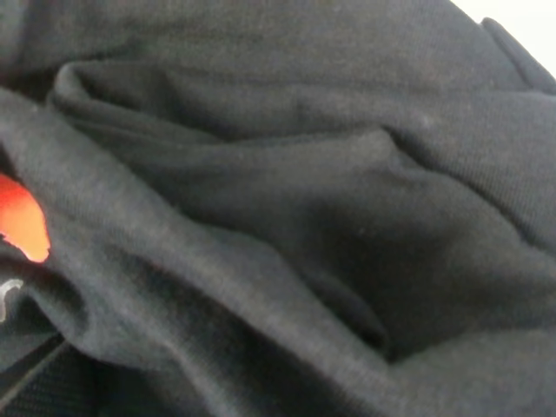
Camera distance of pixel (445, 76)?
about 11.9 centimetres
